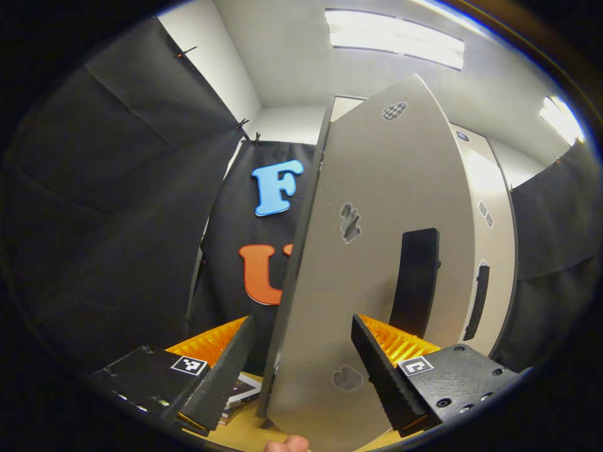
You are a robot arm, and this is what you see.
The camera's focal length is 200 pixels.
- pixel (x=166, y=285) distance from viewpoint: 63.7 centimetres.
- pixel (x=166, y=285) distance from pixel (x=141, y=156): 55.9 centimetres.
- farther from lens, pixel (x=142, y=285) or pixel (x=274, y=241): Pixel (x=274, y=241).
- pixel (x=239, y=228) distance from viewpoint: 88.2 centimetres.
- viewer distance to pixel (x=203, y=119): 71.9 centimetres.
